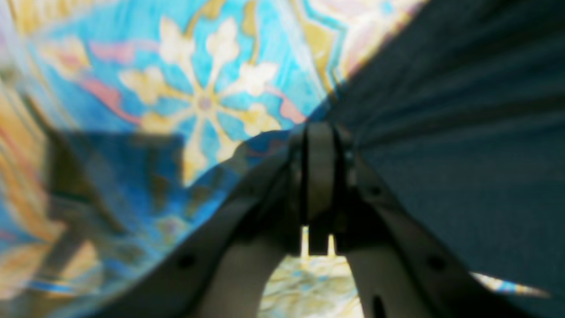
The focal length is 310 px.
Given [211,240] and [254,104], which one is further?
[254,104]

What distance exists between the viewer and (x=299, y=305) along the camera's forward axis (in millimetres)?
146

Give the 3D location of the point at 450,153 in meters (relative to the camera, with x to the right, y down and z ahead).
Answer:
(0.084, -0.003, 0.146)

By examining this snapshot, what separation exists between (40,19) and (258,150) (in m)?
0.091

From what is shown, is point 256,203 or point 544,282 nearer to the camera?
point 256,203

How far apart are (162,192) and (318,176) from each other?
0.071 meters

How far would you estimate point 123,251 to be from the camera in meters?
0.132

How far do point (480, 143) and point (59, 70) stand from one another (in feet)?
0.609

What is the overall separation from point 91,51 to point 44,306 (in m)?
0.099

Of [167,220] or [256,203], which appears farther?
[167,220]

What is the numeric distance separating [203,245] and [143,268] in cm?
7.9

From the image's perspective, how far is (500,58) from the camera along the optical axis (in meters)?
0.145

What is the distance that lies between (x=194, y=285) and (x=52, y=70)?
0.110m

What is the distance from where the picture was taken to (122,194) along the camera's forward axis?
0.130 metres

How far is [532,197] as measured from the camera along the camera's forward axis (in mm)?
152

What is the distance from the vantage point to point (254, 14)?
13.3 centimetres

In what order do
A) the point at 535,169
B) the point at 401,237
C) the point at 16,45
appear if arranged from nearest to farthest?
the point at 401,237 → the point at 16,45 → the point at 535,169

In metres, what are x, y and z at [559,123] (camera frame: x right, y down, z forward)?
(0.149, -0.019, 0.150)

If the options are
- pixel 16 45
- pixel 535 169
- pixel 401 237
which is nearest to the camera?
pixel 401 237

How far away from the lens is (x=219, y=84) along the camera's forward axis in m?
0.133

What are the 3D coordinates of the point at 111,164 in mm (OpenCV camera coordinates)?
(-66, 2, 129)

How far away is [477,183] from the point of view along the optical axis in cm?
14.9

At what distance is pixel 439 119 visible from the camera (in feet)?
0.469
